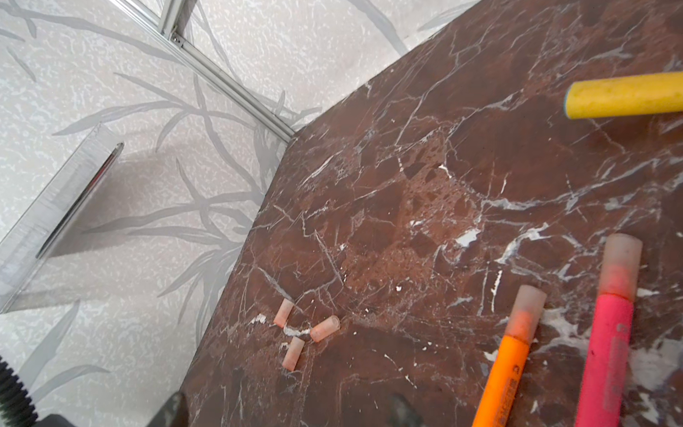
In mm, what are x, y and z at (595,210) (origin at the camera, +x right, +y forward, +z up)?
(169, 262, 2)

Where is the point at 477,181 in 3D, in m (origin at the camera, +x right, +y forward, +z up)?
(0.126, 0.349, 0.028)

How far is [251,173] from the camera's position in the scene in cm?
86.3

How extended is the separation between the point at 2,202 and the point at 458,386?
769mm

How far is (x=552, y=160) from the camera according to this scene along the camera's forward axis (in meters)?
0.305

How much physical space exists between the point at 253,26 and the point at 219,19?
83mm

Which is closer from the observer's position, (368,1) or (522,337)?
(522,337)

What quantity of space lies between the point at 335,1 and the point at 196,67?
0.397m

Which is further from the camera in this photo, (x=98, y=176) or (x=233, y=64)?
(x=233, y=64)

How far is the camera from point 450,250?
328mm

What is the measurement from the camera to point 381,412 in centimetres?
28.9

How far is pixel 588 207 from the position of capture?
0.874 feet

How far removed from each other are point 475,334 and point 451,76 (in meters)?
0.327

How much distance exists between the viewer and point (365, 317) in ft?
1.181

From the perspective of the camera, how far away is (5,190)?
1.697ft

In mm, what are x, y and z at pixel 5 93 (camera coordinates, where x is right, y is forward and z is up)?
(-651, 536, 219)

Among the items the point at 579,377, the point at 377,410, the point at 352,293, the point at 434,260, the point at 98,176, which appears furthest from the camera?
the point at 98,176

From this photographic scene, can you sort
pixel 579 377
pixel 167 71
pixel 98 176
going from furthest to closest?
pixel 167 71, pixel 98 176, pixel 579 377

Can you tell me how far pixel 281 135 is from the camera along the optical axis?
916 mm

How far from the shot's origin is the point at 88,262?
0.590 metres

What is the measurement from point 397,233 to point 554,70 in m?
0.202

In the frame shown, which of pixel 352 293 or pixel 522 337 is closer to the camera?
pixel 522 337

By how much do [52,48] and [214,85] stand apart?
13.87 inches
